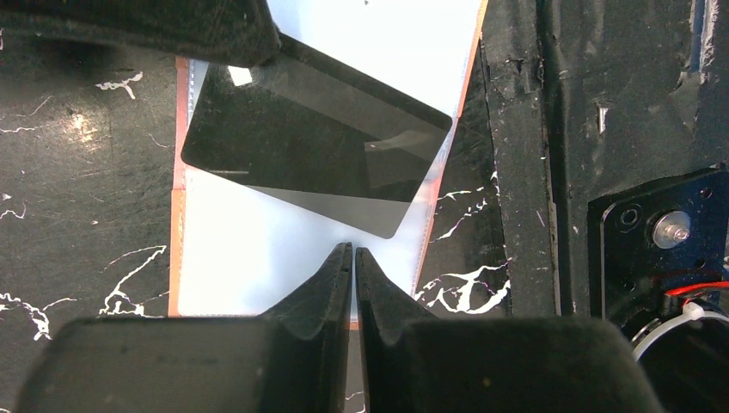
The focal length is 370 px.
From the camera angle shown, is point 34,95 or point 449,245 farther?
point 449,245

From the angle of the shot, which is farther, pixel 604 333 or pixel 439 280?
pixel 439 280

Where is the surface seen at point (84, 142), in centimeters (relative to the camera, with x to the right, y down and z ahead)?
(-9.9, -2.4, 13.3)

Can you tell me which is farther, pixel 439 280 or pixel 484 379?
pixel 439 280

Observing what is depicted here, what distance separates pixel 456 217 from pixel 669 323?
0.13 metres

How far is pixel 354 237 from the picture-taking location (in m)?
0.16

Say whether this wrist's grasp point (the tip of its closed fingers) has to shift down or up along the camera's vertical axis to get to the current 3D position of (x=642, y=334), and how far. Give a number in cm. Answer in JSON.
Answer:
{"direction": "down", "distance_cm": 4.7}

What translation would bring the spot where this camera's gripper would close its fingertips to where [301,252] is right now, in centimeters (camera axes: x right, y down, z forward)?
(-2.2, 0.0, 0.9)

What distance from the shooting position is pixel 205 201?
0.476 ft

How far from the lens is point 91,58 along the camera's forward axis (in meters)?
0.12

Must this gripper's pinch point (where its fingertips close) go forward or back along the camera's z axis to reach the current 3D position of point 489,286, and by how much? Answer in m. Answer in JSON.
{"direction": "forward", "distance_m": 0.033}

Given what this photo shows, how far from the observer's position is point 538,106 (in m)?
0.16

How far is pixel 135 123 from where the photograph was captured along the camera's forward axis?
13.4cm

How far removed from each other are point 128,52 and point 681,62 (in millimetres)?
223

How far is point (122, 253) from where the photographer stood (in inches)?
5.84

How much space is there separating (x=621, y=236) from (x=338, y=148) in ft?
0.50

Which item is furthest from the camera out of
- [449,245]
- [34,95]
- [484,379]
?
[449,245]

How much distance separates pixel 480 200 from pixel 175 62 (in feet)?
0.44

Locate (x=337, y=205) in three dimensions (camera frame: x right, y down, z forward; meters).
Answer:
(-0.008, -0.002, 0.155)

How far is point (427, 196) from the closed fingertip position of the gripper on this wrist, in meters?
0.04

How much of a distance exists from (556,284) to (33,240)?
23.7 cm

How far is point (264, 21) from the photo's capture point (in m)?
0.10

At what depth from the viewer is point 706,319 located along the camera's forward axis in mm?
182

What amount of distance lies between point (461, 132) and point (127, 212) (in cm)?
13.7

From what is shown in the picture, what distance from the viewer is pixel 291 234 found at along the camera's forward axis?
0.15 m

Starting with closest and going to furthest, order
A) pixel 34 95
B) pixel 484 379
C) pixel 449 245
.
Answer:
pixel 484 379
pixel 34 95
pixel 449 245

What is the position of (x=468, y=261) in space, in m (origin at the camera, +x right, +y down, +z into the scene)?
(0.053, 0.024, 0.175)
